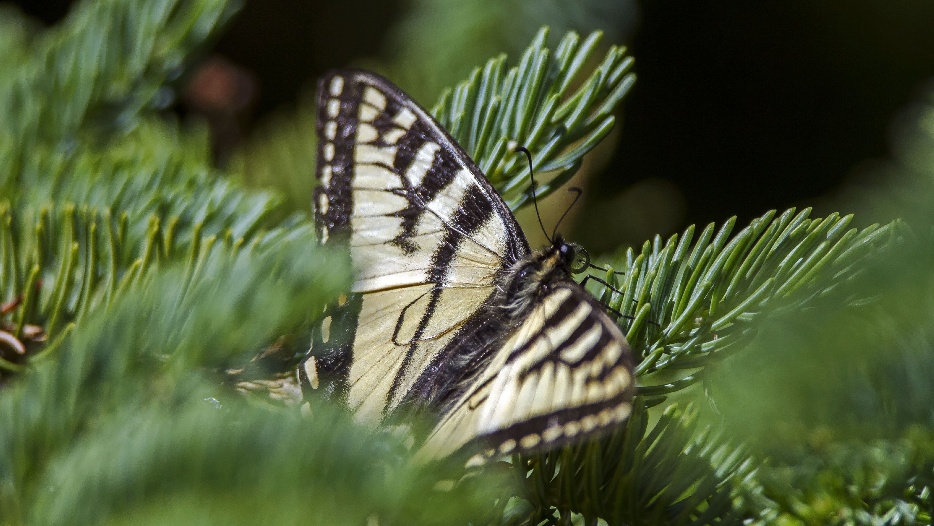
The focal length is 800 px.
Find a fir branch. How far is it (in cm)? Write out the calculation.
Location: (729, 287)
Edge pixels: (623, 330), (895, 225)
Apparent size = sqrt((895 - 623)**2 + (330 - 225)**2) = 292 px
True size ~ 4.4 cm
Distance from the camera = focal length * true size / apparent size = 800 * 4.4 / 292 = 12.1 cm
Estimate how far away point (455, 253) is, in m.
0.17
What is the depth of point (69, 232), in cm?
13.6
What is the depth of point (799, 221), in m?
0.12
